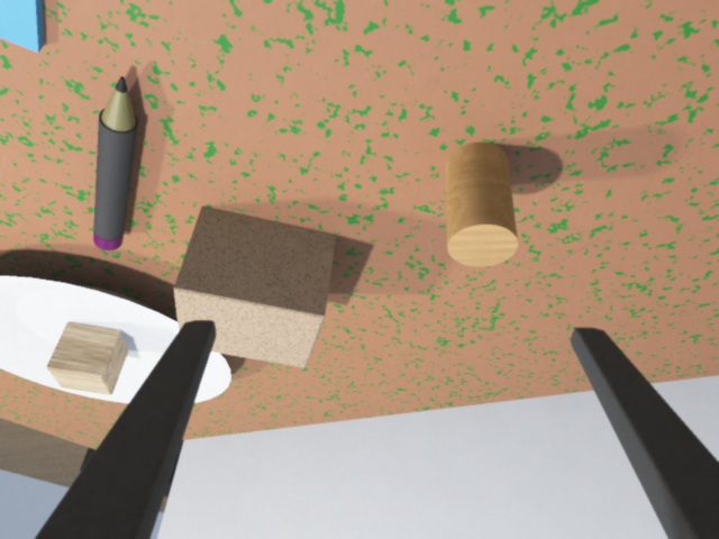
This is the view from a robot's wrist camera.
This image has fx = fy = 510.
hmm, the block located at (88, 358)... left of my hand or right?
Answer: left
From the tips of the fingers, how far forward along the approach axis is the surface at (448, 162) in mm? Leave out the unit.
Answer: 139
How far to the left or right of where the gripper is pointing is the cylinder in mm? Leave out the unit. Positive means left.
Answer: -41
